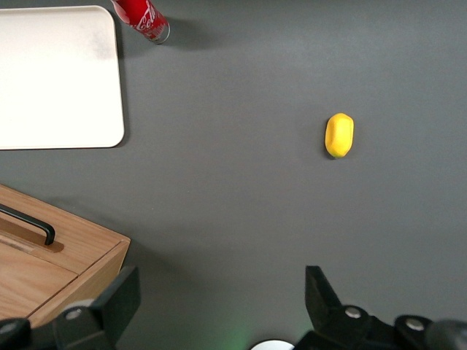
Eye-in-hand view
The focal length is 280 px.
TCP correction for the bottle ... 0.140 metres to the left, then 0.262 metres up
TCP to the bottle along tool axis ... 0.303 metres
